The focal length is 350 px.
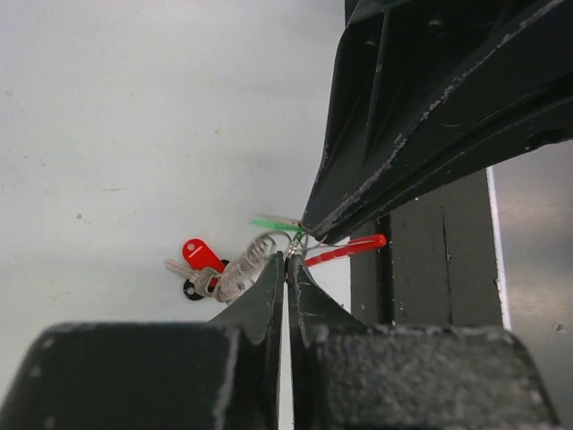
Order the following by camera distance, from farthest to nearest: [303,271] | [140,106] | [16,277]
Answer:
[140,106], [16,277], [303,271]

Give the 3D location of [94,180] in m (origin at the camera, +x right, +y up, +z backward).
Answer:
(-0.176, 0.034, -0.312)

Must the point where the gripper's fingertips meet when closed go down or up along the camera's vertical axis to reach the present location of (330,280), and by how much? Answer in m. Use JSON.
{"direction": "down", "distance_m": 0.042}

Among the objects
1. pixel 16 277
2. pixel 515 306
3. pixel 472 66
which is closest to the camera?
pixel 472 66

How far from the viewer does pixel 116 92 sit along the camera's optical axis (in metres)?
0.33

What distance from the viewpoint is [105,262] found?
301mm

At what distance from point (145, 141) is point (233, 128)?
8.4 centimetres

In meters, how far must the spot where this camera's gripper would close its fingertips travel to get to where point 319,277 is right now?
0.19

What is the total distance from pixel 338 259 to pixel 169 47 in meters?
0.27

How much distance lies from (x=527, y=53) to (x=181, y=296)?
292 mm

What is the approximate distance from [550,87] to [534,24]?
0.060ft

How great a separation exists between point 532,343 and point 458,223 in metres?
0.14

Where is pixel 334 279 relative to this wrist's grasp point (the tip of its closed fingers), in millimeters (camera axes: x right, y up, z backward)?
(44, -40, -183)

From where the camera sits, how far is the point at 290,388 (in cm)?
30.5

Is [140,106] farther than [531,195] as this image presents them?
No

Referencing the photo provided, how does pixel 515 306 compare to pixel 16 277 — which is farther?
pixel 515 306

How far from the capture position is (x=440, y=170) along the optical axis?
0.10 m

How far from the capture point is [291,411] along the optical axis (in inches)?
11.86

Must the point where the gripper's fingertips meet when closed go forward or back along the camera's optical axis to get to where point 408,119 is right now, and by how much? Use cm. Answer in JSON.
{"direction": "back", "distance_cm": 5.0}

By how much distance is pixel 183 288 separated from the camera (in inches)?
12.01

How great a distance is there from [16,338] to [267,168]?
253mm

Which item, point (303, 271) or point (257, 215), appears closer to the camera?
point (303, 271)

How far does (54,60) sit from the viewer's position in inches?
12.92

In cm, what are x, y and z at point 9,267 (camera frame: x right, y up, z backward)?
(-23.2, -4.1, -28.7)

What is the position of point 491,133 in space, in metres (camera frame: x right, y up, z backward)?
(0.055, 0.023, -0.094)

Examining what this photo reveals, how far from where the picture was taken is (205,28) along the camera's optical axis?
364mm

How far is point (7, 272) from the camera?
286mm
